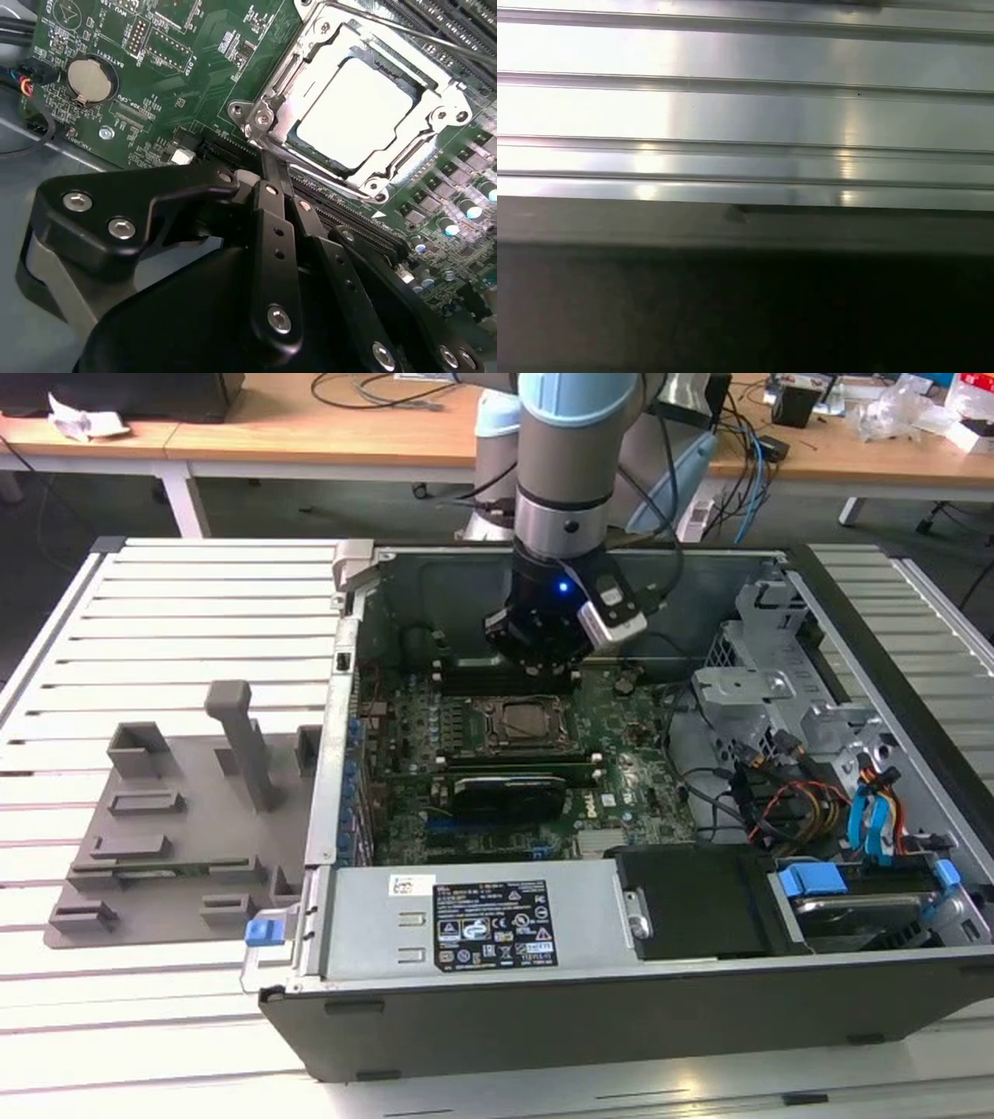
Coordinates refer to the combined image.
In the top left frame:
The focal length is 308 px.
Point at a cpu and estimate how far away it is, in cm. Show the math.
Position in the image: (361, 109)
Edge pixels: (327, 156), (386, 77)
Span in pixels = √((386 − 327)² + (156 − 77)²) = 99 px
Actual span ≈ 4.4 cm
Distance from the camera = focal length × actual span ÷ span in pixels = 308 × 4.4 ÷ 99 = 13.7 cm
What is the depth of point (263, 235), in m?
0.09
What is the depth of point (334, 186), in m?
0.17
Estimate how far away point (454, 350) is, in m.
0.08
